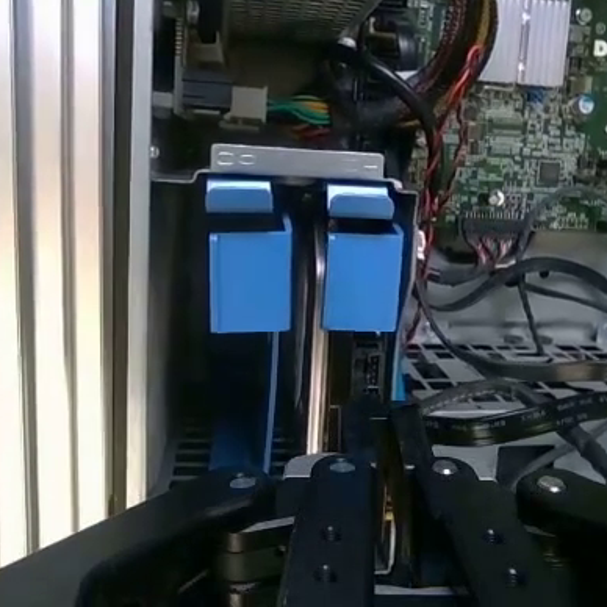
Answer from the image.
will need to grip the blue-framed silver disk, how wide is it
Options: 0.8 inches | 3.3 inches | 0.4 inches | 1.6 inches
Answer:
0.8 inches
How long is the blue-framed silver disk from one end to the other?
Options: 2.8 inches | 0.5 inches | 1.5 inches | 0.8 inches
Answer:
1.5 inches
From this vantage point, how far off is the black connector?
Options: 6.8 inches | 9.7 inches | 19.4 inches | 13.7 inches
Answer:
6.8 inches
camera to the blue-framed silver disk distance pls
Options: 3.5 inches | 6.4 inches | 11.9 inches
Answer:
6.4 inches
